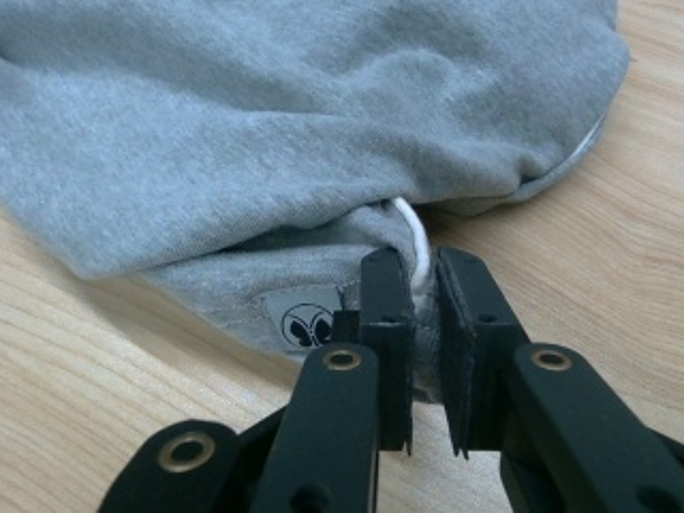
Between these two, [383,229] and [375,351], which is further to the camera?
[383,229]

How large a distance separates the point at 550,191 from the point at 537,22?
2.37 inches

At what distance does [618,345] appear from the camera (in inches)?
5.66

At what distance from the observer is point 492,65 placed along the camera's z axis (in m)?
0.14

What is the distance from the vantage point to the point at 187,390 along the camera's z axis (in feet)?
0.47

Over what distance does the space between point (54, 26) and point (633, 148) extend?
0.22m

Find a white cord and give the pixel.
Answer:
(417,231)

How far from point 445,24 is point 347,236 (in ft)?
0.25

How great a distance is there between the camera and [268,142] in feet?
0.36

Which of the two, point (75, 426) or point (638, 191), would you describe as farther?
point (638, 191)

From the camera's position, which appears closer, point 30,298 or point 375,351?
point 375,351

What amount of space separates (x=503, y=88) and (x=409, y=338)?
0.10 meters

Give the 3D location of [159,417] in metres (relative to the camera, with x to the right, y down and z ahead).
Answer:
(-0.053, 0.047, 0.139)

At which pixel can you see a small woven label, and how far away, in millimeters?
(302, 321), 109 millimeters

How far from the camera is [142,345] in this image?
15.0cm

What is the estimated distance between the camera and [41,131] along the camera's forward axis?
149 millimetres

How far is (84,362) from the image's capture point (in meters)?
0.15

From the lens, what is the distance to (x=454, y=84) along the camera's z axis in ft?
0.47

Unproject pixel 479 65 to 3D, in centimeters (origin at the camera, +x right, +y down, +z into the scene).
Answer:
(4.4, -6.1, 14.4)
